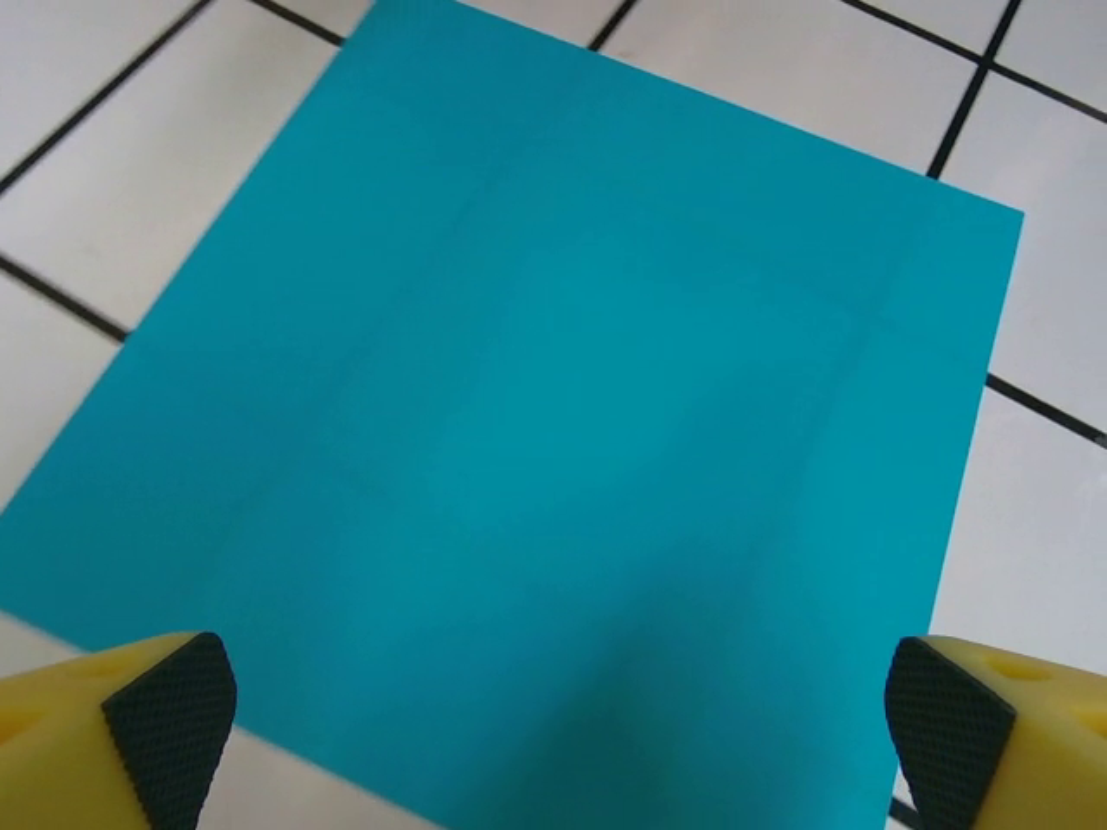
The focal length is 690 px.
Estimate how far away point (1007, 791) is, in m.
0.070
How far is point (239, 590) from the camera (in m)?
0.140
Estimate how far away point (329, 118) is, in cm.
18.0
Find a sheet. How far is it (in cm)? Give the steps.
Location: (554, 433)
Edge pixels: (157, 304), (935, 594)
Apparent span = √((935 - 157)² + (594 - 304)²) = 830 px
Real span ≈ 18.8 cm
Depth = focal length · real span / apparent span = 690 · 18.8 / 830 = 15.6 cm
